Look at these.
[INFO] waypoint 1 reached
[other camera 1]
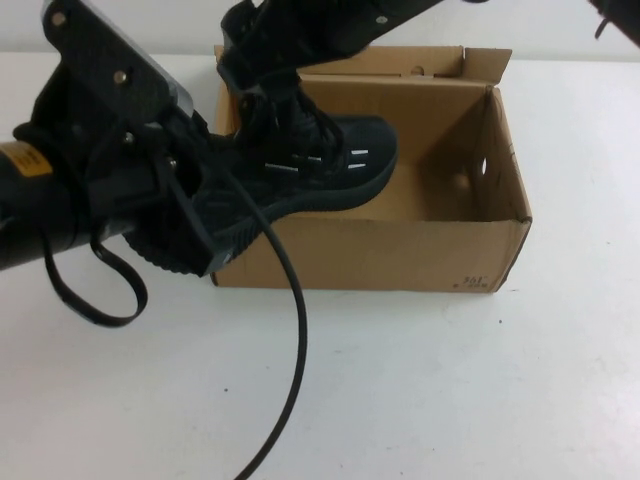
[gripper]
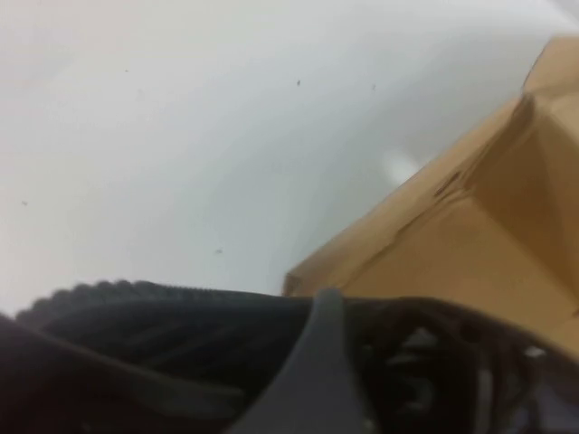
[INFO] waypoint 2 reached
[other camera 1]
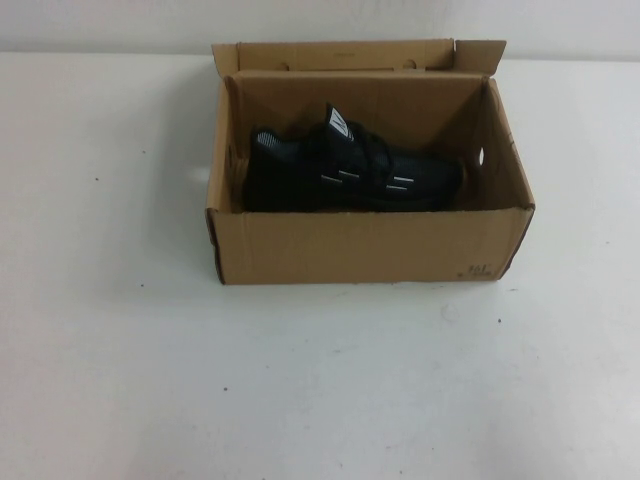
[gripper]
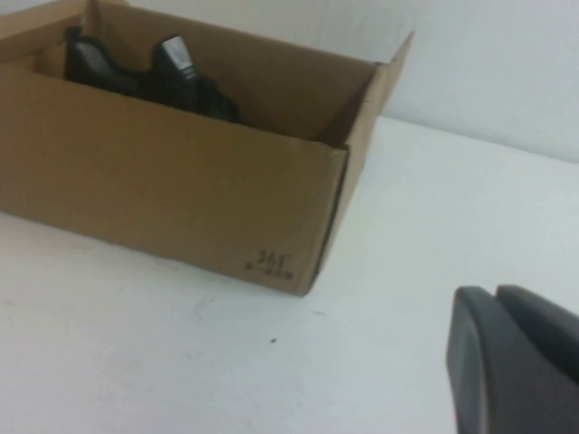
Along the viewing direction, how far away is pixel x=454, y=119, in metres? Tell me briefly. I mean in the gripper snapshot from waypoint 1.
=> Looks like 0.528 meters.
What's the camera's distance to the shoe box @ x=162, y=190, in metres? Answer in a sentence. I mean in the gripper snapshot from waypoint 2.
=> It's about 0.385 meters away.
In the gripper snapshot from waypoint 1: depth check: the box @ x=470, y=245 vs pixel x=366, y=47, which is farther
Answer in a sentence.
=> The more distant is pixel x=366, y=47.
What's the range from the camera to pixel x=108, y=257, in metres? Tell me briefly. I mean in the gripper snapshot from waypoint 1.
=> 0.460 meters, roughly.
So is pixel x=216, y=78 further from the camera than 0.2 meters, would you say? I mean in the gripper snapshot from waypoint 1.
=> yes
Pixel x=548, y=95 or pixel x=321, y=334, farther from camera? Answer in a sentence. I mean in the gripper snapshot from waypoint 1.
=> Pixel x=548, y=95 sits farther back.
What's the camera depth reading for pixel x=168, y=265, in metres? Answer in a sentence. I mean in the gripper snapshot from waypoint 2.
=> The camera is 0.422 meters from pixel x=168, y=265.
